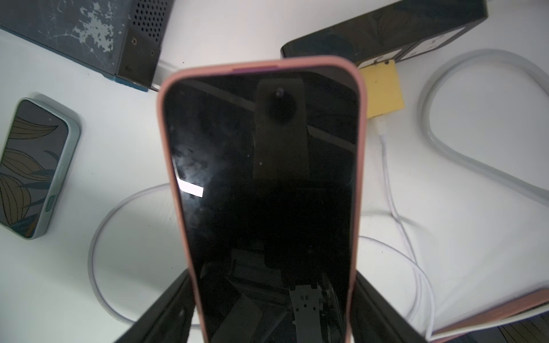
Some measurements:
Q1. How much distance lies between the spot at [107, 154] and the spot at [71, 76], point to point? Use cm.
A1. 9 centimetres.

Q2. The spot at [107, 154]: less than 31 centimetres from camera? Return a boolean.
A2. True

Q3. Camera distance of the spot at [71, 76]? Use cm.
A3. 22 centimetres.

